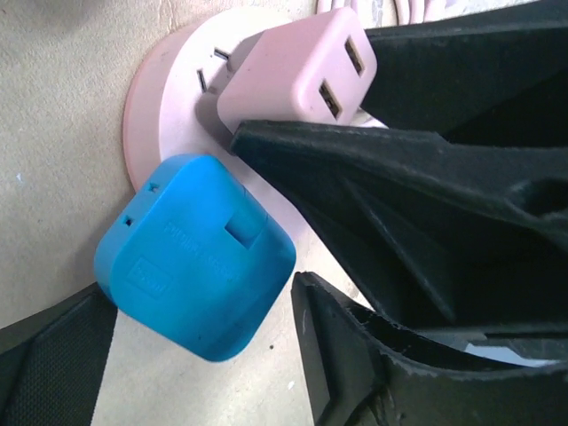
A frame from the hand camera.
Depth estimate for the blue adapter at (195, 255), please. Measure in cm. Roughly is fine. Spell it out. Twelve centimetres
